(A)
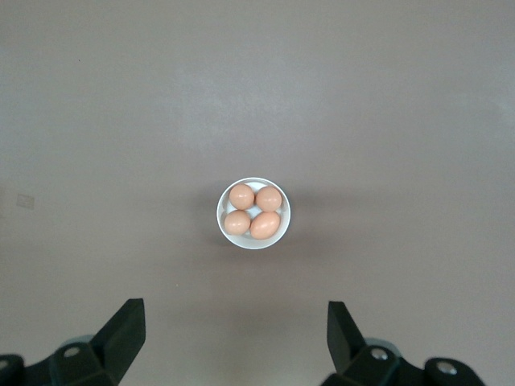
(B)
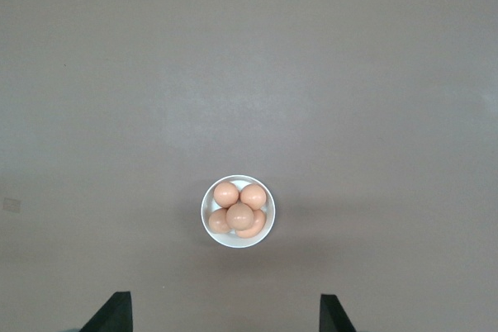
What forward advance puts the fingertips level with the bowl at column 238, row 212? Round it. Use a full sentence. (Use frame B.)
The approach-axis offset between the TCP and the bowl at column 238, row 212 is 33 centimeters.
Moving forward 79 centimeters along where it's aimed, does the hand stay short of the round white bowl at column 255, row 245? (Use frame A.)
no
